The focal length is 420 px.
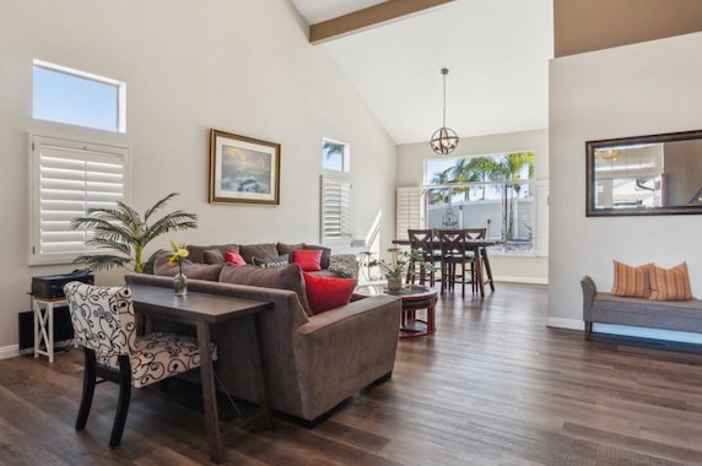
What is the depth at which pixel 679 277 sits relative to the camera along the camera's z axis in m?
3.99

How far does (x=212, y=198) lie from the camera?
5487 mm

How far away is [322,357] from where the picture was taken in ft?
7.91

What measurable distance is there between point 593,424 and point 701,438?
53cm

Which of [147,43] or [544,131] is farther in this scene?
[544,131]

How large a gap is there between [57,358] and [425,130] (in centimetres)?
727

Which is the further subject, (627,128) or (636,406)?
(627,128)

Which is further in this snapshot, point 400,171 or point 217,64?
point 400,171

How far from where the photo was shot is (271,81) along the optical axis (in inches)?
248

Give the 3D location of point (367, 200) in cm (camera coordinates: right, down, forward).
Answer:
(34, -66, 850)

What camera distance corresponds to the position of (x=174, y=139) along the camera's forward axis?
5.03m

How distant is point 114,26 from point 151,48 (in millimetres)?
409

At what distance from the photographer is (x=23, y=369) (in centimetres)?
349

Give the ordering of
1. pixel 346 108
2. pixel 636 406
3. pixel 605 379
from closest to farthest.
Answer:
pixel 636 406 < pixel 605 379 < pixel 346 108

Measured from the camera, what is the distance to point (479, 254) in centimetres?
679

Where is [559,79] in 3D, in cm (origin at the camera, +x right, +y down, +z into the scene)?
(233, -173, 463)

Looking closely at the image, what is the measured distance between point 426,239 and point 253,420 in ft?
16.9

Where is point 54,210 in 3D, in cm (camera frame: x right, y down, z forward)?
(-278, -21, 404)

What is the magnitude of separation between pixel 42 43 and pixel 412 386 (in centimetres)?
441

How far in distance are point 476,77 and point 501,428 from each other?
603cm

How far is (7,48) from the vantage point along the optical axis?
3707mm

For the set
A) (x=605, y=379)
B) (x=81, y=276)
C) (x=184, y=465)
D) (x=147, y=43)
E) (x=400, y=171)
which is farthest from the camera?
(x=400, y=171)

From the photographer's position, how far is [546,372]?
129 inches
